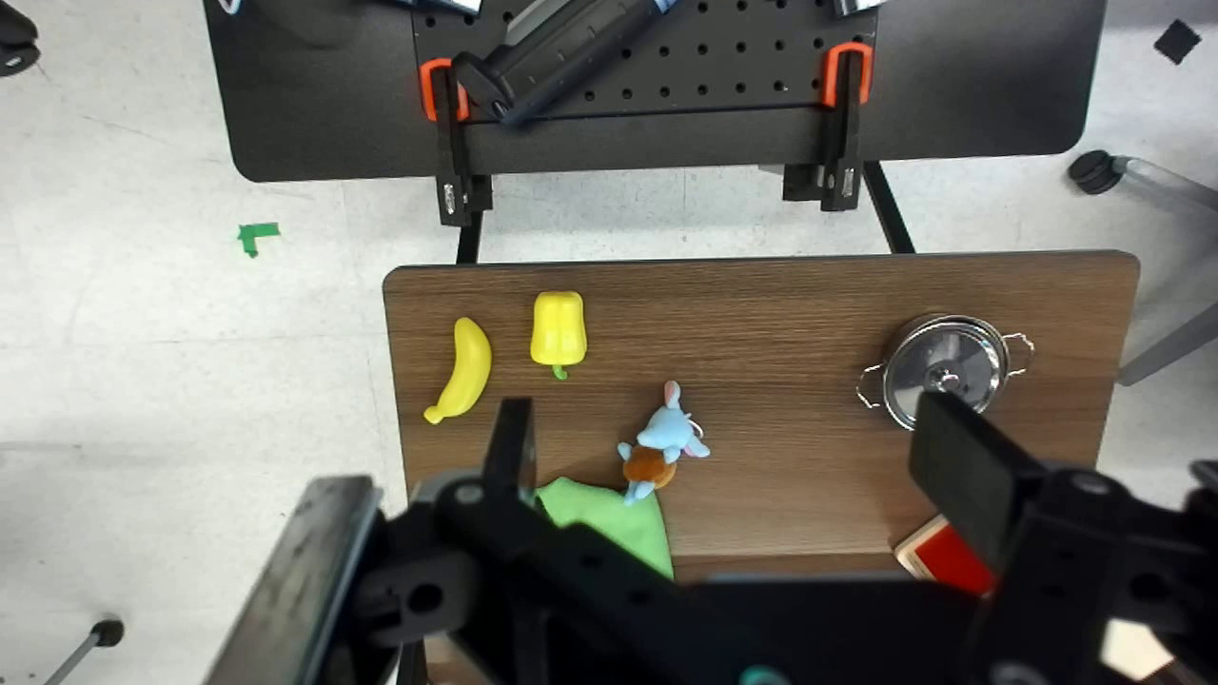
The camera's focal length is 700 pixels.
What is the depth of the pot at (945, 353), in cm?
54.6
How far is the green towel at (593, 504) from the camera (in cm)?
65.7
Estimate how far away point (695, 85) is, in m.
0.47
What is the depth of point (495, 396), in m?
0.61
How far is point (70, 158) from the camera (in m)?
1.22
